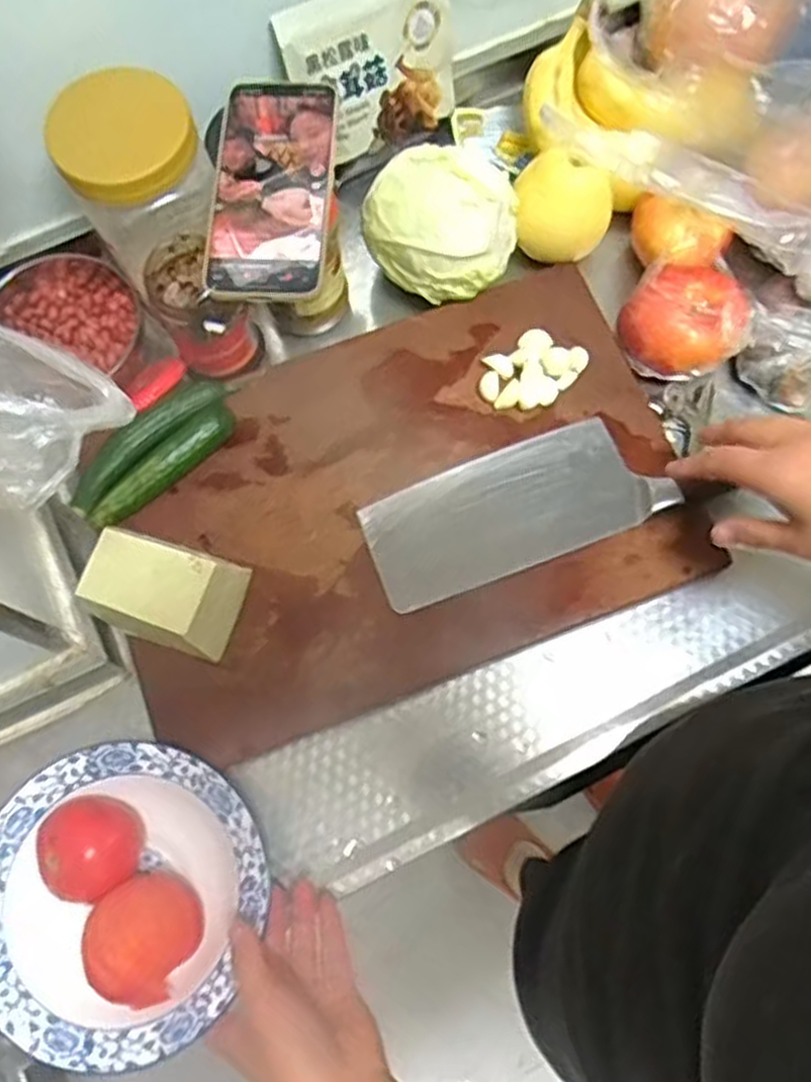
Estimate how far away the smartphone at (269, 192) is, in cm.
52.5
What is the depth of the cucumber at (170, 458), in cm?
57.7
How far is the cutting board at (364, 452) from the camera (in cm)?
58.2
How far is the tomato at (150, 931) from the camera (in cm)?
48.3
